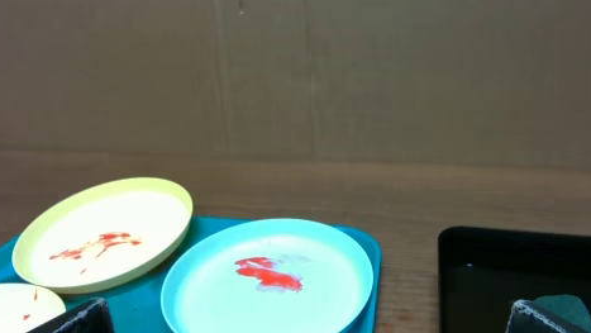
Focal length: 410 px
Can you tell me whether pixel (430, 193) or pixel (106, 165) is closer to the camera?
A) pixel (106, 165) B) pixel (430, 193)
B
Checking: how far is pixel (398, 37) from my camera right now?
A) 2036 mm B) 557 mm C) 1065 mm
B
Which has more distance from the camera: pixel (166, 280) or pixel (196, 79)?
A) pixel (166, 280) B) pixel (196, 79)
B
